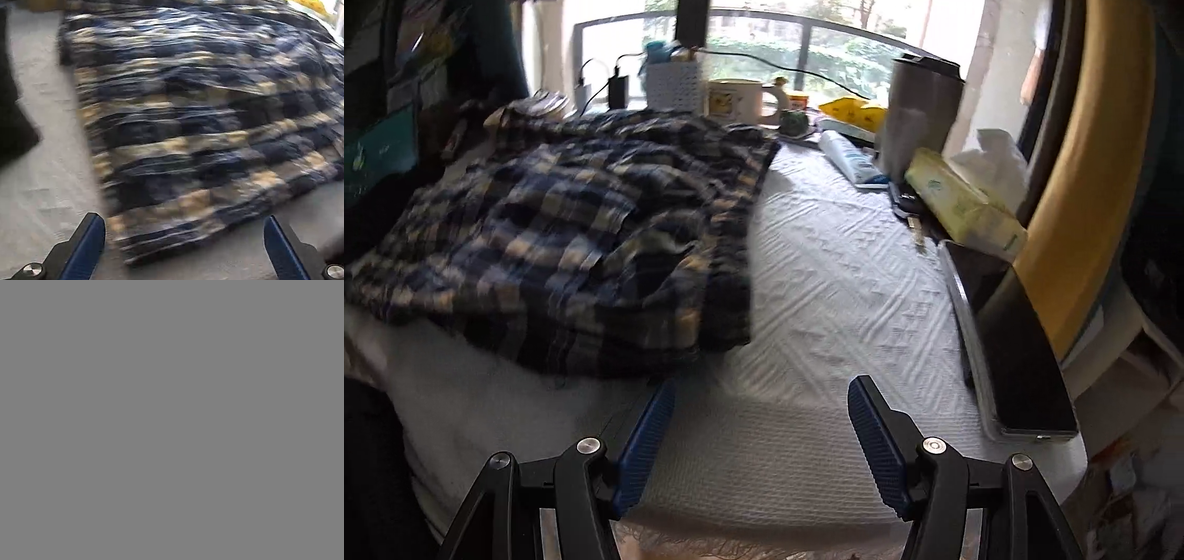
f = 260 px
1. Does the white textured table cover at 16,217 sit beyond the 200 millimetres mark from the camera?
No.
2. distance camera the point at 62,99
[mm] Answer in a sentence.
The camera is separated from the point at 62,99 by 188 millimetres.
3. Camera-wise, the point at 248,49 or the point at 293,249, which is closer? Answer in a sentence.
Out of the point at 248,49 and the point at 293,249, closest to the camera is the point at 293,249.
4. Give me the range from the camera to the point at 269,154. [mm] Answer in a sentence.
The camera is separated from the point at 269,154 by 164 millimetres.
